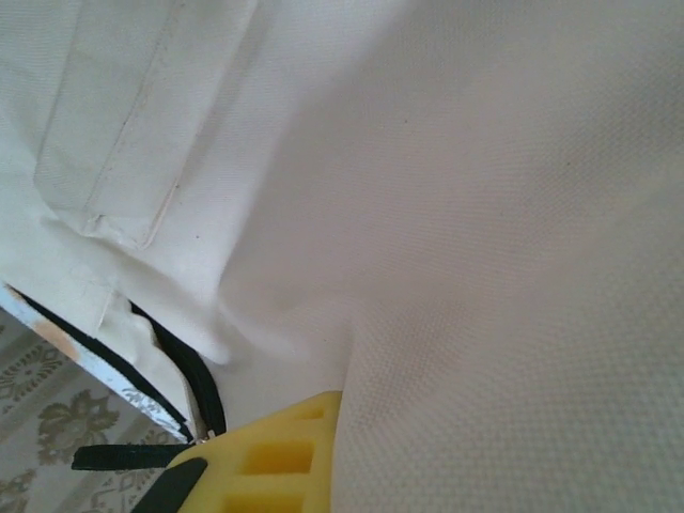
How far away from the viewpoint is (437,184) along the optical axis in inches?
4.98

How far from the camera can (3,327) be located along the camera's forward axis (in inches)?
16.11

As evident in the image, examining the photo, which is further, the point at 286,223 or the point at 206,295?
the point at 206,295

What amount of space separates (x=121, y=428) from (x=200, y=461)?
42.9 cm

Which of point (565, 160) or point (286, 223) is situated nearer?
point (565, 160)

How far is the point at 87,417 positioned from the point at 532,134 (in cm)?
46.5

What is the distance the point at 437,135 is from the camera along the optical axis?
123mm

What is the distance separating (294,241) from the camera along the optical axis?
167mm

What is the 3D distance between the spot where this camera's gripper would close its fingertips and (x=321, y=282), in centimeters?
7.3

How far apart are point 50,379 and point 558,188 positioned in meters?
0.477

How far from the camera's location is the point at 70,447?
385mm

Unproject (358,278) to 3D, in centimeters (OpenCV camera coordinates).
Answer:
(0.5, 0.8, 14.8)

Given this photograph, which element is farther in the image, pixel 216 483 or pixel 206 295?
pixel 206 295

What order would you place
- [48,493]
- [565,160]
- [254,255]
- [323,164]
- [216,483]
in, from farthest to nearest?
1. [48,493]
2. [254,255]
3. [323,164]
4. [565,160]
5. [216,483]

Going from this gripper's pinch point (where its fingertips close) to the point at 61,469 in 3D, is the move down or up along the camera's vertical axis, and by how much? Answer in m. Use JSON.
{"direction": "down", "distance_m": 0.158}

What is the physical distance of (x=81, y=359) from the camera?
34.6cm

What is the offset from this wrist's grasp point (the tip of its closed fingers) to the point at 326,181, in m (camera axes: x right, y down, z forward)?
(-0.009, -0.062, 0.057)

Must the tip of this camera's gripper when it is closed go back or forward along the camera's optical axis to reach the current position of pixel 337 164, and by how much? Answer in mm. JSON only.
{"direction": "forward", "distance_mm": 51}

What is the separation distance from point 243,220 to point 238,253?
0.016m

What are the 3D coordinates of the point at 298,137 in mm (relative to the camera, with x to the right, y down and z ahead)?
(-17, -42, 146)

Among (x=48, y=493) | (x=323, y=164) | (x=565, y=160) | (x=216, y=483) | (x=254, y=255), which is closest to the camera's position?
(x=216, y=483)

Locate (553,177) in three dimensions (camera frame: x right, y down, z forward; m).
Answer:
(0.053, -0.020, 0.107)

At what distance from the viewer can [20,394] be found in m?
0.387

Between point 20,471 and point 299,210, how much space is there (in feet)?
1.274

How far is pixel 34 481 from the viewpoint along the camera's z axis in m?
0.360

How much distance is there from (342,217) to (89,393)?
40.1 cm

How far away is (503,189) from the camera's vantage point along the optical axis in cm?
11.4
